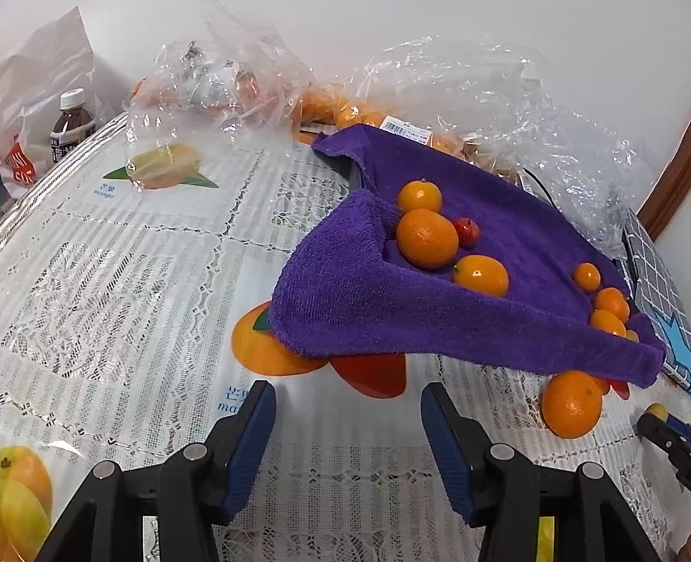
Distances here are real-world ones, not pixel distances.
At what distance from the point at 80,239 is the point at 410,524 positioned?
219 millimetres

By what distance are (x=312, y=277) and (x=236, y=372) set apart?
52 millimetres

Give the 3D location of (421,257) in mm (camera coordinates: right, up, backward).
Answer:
(46, 14, -193)

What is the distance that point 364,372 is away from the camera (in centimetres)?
14.2

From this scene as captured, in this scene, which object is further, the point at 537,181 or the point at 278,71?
the point at 537,181

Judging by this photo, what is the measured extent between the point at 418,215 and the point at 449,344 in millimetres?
82

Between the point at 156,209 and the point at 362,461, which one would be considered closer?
the point at 362,461

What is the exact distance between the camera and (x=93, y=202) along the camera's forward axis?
0.162 meters

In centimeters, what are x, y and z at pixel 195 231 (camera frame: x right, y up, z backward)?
(-8.5, 2.9, -17.1)

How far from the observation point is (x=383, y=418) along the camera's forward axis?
12.9cm

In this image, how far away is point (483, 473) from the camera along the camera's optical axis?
6.5cm

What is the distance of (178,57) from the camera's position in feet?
0.709

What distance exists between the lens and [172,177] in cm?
19.7

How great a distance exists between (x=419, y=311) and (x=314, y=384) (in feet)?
0.189

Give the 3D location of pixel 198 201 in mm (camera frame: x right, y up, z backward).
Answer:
(-95, 53, -191)

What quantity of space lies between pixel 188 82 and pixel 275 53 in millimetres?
104

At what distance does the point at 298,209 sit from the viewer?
215mm

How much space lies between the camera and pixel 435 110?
0.368 metres

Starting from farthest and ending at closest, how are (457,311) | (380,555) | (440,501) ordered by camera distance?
(457,311), (440,501), (380,555)

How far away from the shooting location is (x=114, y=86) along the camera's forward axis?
35.3cm

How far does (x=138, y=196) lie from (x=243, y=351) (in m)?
0.136

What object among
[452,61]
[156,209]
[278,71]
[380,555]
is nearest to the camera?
[380,555]

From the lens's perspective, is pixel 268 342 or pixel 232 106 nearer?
pixel 268 342
